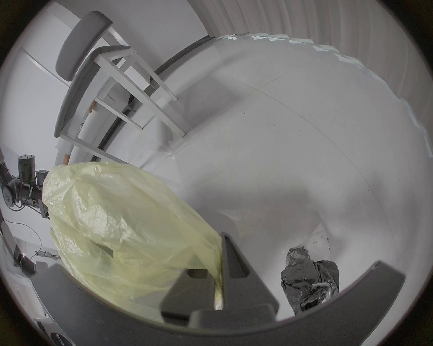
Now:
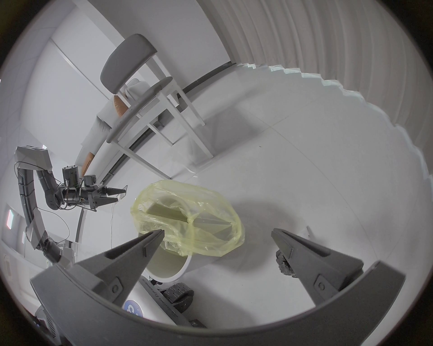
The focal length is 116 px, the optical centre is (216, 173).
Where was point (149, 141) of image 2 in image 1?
[121, 131]
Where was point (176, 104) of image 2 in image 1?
[145, 84]
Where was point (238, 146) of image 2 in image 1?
[217, 116]
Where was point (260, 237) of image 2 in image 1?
[256, 242]
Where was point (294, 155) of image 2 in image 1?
[293, 122]
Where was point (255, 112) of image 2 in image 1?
[236, 76]
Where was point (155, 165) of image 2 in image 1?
[125, 155]
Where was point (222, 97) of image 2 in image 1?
[197, 69]
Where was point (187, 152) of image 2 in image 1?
[157, 134]
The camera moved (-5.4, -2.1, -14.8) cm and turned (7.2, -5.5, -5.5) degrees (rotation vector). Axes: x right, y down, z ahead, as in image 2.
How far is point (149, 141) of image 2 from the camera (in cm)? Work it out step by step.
Match in image 1: (121, 131)
Lens distortion: too large to triangulate
Depth by eye ≈ 133.5 cm
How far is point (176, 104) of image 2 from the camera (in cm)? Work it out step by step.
Match in image 1: (145, 84)
Lens distortion: too large to triangulate
Depth by eye ≈ 123.1 cm
